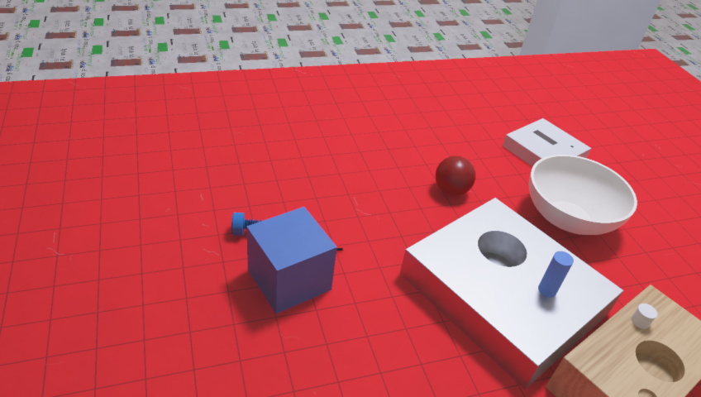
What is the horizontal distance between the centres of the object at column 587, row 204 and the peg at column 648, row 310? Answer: About 176 millimetres
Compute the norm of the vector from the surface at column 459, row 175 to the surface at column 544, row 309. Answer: About 182 millimetres
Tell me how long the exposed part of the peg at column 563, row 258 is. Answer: About 42 millimetres
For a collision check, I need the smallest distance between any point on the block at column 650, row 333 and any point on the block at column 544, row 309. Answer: About 9 millimetres
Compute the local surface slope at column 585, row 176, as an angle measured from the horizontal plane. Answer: About 63 degrees
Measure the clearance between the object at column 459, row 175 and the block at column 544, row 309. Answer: About 35 millimetres
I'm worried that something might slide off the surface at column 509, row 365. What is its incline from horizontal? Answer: About 90 degrees
